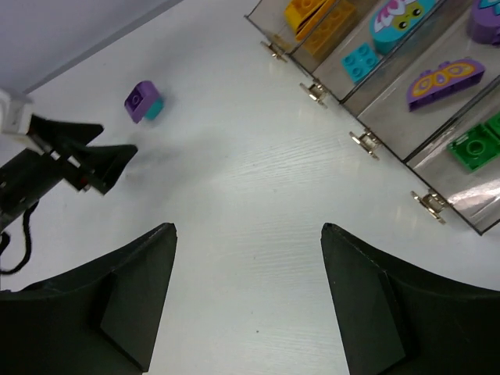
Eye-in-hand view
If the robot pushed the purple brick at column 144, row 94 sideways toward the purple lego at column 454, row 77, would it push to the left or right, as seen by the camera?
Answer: Right
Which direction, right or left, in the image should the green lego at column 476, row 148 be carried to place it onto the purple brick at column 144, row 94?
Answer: Left
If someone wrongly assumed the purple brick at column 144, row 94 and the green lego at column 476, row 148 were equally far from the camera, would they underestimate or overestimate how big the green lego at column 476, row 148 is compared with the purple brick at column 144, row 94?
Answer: Overestimate
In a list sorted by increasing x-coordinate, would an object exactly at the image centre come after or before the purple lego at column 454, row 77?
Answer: Before
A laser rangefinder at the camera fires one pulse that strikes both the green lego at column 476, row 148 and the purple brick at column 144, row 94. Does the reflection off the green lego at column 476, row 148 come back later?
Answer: No
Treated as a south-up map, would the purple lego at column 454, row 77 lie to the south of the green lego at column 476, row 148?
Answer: Yes
